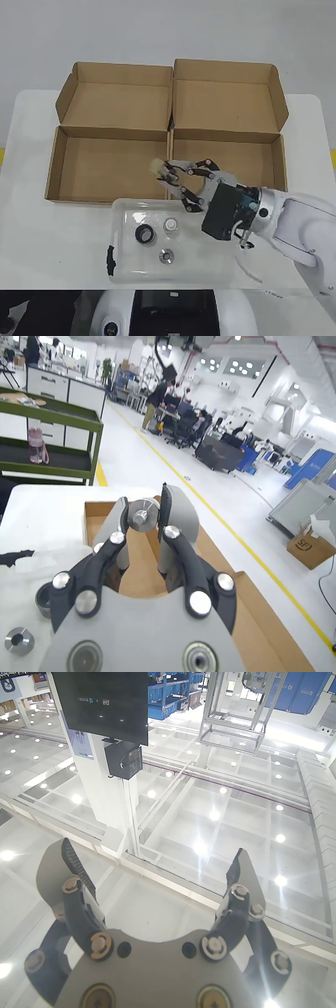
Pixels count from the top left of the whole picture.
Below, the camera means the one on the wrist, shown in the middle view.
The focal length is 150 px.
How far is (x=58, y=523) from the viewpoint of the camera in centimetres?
43.9

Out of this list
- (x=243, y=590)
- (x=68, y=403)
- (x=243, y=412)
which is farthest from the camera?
(x=243, y=412)

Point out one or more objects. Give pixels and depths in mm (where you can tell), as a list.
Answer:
- stud (141, 520): 109 mm
- green shelf cart (32, 421)

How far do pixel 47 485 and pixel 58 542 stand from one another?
266 mm

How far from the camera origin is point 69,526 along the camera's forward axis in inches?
17.61

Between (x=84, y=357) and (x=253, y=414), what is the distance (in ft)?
15.972

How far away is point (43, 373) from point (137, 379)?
15.945 feet

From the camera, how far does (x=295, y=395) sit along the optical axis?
4205 mm

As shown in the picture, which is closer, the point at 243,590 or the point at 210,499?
the point at 243,590

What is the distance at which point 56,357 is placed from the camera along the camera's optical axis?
8.751 feet

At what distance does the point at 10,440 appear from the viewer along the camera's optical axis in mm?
828

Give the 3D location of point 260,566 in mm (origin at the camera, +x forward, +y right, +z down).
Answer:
(1566, 906, 612)

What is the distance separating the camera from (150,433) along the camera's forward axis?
391.3 cm

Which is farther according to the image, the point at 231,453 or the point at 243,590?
the point at 231,453

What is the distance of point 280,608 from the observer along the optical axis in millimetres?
1272

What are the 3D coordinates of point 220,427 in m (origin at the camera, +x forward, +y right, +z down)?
(3.567, 1.228, -1.802)

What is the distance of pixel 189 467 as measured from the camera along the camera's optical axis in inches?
116.81

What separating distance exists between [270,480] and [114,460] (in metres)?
4.480
